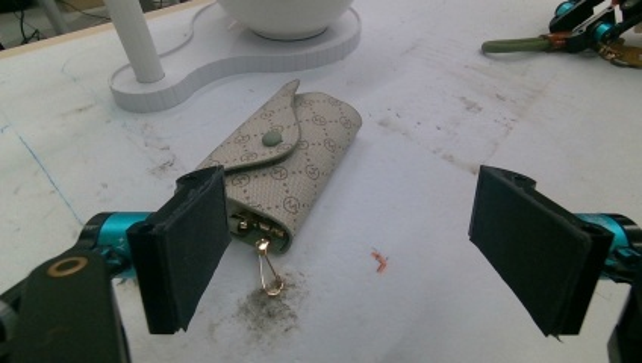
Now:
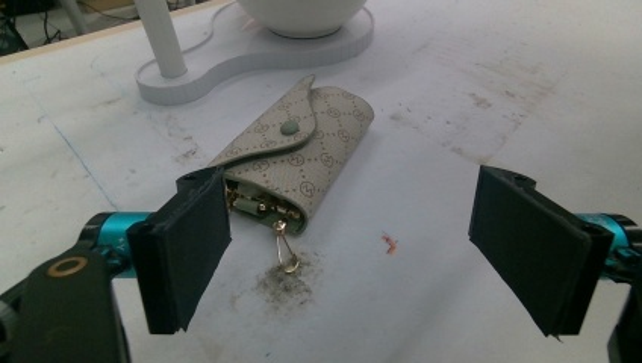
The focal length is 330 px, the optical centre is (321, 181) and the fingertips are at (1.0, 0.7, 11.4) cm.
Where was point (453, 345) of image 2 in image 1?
out of view
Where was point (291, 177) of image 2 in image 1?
[274, 192]
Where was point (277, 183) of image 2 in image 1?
[259, 200]
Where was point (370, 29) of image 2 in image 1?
[357, 30]
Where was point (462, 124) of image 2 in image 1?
[453, 130]
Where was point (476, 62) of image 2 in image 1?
[465, 64]
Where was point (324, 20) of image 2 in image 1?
[310, 21]
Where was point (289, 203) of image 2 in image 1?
[272, 221]
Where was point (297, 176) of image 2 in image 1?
[280, 191]
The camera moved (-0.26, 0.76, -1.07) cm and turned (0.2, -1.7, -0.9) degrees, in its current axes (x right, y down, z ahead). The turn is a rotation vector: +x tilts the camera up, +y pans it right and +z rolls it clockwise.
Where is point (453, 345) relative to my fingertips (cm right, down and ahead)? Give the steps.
Same point in image 1: out of view, so can't triangulate
Depth by eye ≈ 13.6 cm
Right of the camera = (x − centre x) × depth / focal length = (453 − 321) × 13.6 / 330 = 5.4 cm
Down from the camera = (y − centre y) × depth / focal length = (345 − 181) × 13.6 / 330 = 6.8 cm
From the fingertips = (right, down, depth) − fingertips = (5.4, 6.8, 13.6) − (1.0, 0.7, 11.4) = (4.4, 6.1, 2.2) cm
If I closed now, would that point be between the fingertips? no
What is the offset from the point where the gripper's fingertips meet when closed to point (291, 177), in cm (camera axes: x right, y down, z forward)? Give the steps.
Same point in image 1: (274, 192)
Lens distortion: small
With the camera's turn undone = (274, 192) rotated by (-0.2, 1.7, 0.9) degrees = (284, 192)
Shift in y = 192 − 177 = 15 px
Pixels from centre = 192 − 181 = 11 px
Depth = (focal length × move down − pixels from centre × move ahead) / shift = (330 × 0.76 − 11 × (-1.07)) / 15 = (250.8 − (-11.77)) / 15 = 262.57 / 15 = 17.5 cm
Right of the camera = (x − centre x) × depth / focal length = (291 − 321) × 17.5 / 330 = -1.6 cm
Down from the camera = (y − centre y) × depth / focal length = (177 − 181) × 17.5 / 330 = -0.2 cm
From the fingertips = (right, down, depth) − fingertips = (-1.6, -0.2, 17.5) − (1.0, 0.7, 11.4) = (-2.6, -0.9, 6.1) cm
If I closed now, would that point be between the fingertips? no
